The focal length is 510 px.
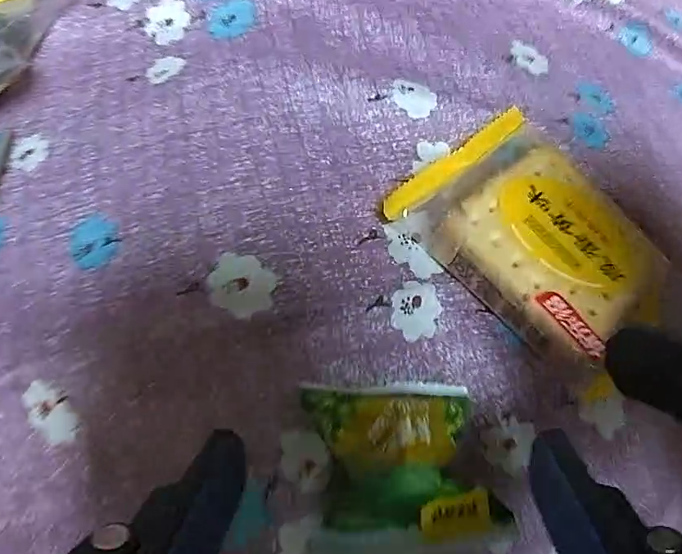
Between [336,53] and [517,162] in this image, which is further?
[336,53]

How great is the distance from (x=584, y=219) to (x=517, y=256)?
35mm

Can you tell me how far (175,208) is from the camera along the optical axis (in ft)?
0.561

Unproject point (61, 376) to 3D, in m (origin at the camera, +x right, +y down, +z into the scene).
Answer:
(-0.088, 0.029, 0.138)

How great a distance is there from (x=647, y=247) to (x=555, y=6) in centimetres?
18.2

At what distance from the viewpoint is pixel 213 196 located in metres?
0.174

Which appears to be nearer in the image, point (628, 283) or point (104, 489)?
point (104, 489)

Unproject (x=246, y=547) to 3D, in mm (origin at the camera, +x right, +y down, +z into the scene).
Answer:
(-29, 76, 127)

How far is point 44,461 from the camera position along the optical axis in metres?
0.130

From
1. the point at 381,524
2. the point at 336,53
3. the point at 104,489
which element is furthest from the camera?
the point at 336,53

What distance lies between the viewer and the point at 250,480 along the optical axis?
135mm

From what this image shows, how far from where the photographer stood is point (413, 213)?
18.0 centimetres

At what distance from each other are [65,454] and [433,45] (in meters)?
0.227

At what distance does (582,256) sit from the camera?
159 millimetres

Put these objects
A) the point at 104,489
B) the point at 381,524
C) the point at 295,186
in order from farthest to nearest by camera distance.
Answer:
the point at 295,186
the point at 104,489
the point at 381,524

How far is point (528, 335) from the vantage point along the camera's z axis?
15.5 cm

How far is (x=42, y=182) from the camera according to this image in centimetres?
17.3

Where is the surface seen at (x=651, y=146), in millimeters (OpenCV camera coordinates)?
(157, -70, 217)

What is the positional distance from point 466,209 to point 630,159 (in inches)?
4.49

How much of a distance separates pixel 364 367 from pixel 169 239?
0.079m

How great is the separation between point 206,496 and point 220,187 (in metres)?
0.114

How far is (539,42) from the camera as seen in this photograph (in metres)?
0.239
